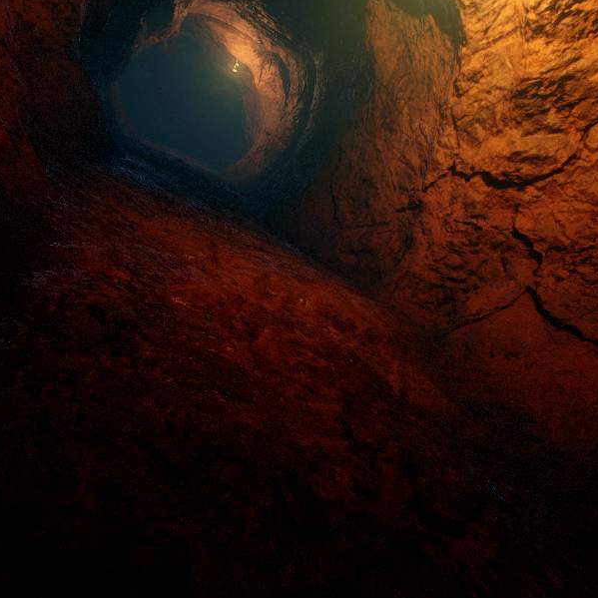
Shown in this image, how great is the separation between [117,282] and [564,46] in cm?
481

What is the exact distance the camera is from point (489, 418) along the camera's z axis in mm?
2860

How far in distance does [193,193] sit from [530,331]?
6455 millimetres

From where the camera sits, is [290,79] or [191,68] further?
[191,68]

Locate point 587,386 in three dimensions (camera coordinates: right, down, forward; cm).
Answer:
(231, 70, 259)

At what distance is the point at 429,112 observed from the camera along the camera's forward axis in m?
5.23

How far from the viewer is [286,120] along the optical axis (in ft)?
36.3

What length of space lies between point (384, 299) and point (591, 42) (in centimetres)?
355

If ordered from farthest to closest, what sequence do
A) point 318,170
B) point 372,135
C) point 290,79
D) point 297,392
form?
point 290,79, point 318,170, point 372,135, point 297,392

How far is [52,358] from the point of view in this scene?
136 cm

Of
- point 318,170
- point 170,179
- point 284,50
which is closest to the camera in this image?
point 170,179

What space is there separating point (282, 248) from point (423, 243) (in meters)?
2.37

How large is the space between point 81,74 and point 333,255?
15.5ft

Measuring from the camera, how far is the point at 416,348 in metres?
3.70

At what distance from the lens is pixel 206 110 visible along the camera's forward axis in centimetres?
1633

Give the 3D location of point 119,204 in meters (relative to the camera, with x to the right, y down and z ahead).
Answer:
(-2.06, -1.09, 3.62)

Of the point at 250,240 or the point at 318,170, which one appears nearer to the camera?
the point at 250,240

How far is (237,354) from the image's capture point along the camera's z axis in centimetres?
207

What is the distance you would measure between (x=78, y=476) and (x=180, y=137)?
18935 millimetres

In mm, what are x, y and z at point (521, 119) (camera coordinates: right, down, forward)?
(2639, -2134, 3765)

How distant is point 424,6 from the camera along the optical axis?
15.6ft

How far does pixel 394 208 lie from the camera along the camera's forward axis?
234 inches

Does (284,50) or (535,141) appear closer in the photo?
(535,141)
